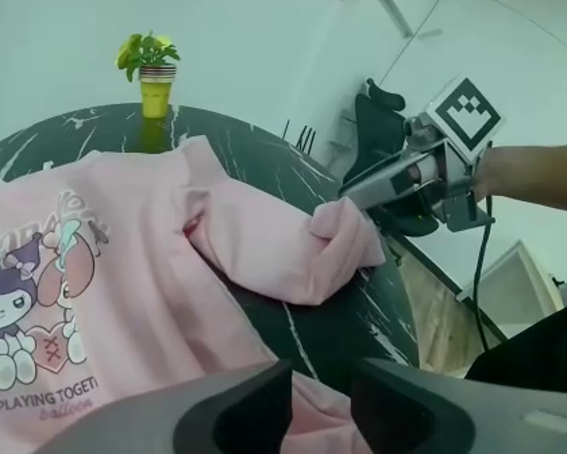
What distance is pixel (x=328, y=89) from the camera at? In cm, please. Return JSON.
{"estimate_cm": 115.5}
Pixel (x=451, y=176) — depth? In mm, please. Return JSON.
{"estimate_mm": 156}
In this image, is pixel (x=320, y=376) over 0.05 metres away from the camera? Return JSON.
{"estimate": true}
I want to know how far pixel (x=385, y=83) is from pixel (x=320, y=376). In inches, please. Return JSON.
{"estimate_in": 71.1}
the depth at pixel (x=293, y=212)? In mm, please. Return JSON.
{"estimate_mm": 255}
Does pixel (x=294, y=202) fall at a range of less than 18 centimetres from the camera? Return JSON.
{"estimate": false}
